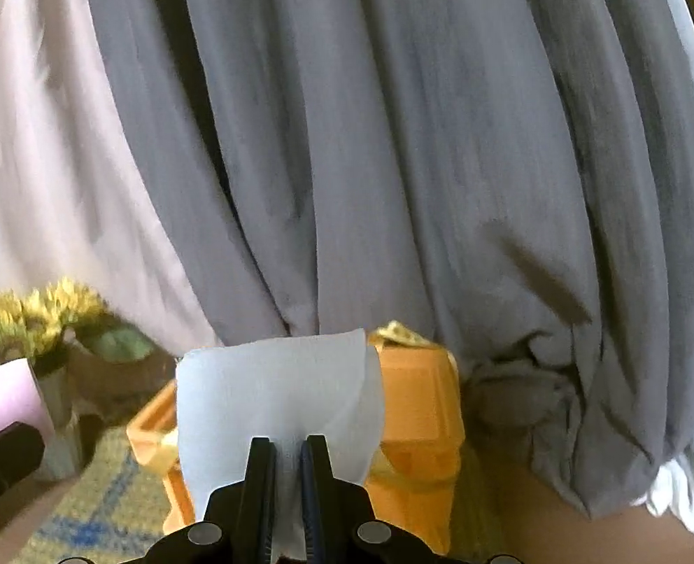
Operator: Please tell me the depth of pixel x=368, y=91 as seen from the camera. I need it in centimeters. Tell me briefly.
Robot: Maybe 40.3cm.
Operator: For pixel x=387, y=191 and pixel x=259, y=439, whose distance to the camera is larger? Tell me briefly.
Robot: Pixel x=387, y=191 is further.
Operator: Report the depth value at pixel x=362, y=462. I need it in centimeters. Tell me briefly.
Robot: About 12.0cm from the camera.
